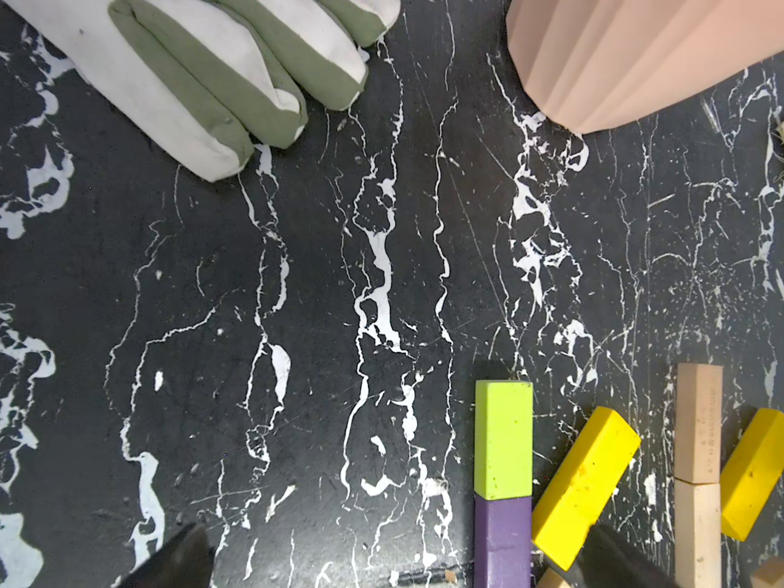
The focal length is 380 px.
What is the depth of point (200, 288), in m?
0.184
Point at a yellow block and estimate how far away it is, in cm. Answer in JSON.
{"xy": [752, 472], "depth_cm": 27.2}
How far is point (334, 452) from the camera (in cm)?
20.0
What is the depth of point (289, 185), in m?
0.197
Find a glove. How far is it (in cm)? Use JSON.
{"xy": [197, 66], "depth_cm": 17.9}
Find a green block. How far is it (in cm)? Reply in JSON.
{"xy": [503, 399], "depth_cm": 21.3}
